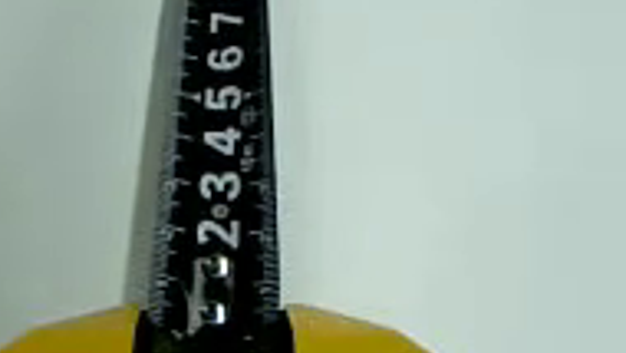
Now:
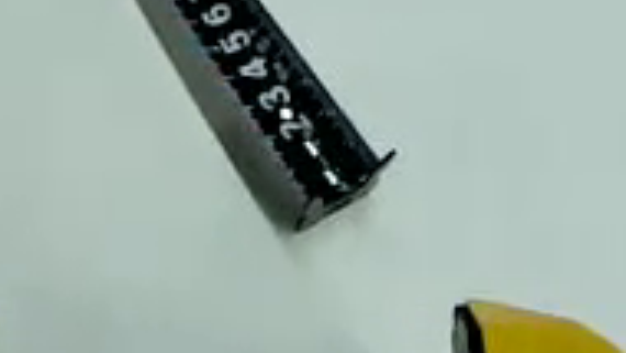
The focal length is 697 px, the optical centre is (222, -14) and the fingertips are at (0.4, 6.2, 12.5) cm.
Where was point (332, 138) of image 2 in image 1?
[249, 269]
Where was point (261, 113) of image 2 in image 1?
[190, 197]
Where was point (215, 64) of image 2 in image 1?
[180, 115]
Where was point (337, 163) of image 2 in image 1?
[237, 301]
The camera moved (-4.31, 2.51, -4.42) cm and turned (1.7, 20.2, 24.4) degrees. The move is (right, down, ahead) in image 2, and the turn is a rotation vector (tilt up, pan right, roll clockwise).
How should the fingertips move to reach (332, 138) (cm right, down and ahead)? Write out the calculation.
Same point in image 1: (249, 269)
Lens distortion: large, but it has little effect on this depth
Corrected for the turn = (249, 269) rotated by (-1.7, -20.2, -24.4) degrees = (129, 313)
Parallax in x = 129 - 332 = -203 px
Pixels from centre = 129 - 222 = -93 px
Depth = (focal length * move right - pixels from centre * move ahead) / parallax = (697 * (-4.31) - (-93) * (-4.42)) / (-203) = (-3004.07 - 411.06) / (-203) = -3415.13 / (-203) = 16.8 cm
Right of the camera = (x - centre x) * depth / focal length = (332 - 222) * 16.8 / 697 = 2.7 cm
Down from the camera = (y - centre y) * depth / focal length = (138 - (-14)) * 16.8 / 697 = 3.7 cm
Offset = (right, down, depth) - fingertips = (2.7, 3.7, 16.8) - (0.4, 6.2, 12.5) = (2.3, -2.5, 4.3) cm
Between the fingers? no
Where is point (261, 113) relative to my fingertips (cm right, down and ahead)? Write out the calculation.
Same point in image 1: (190, 197)
Lens distortion: small
Corrected for the turn = (190, 197) rotated by (-1.7, -20.2, -24.4) degrees = (41, 280)
Parallax in x = 41 - 261 = -220 px
Pixels from centre = 41 - 222 = -181 px
Depth = (focal length * move right - pixels from centre * move ahead) / parallax = (697 * (-4.31) - (-181) * (-4.42)) / (-220) = (-3004.07 - 800.02) / (-220) = -3804.09 / (-220) = 17.3 cm
Right of the camera = (x - centre x) * depth / focal length = (261 - 222) * 17.3 / 697 = 1.0 cm
Down from the camera = (y - centre y) * depth / focal length = (113 - (-14)) * 17.3 / 697 = 3.2 cm
Offset = (right, down, depth) - fingertips = (1.0, 3.2, 17.3) - (0.4, 6.2, 12.5) = (0.6, -3.0, 4.8) cm
Between the fingers? no
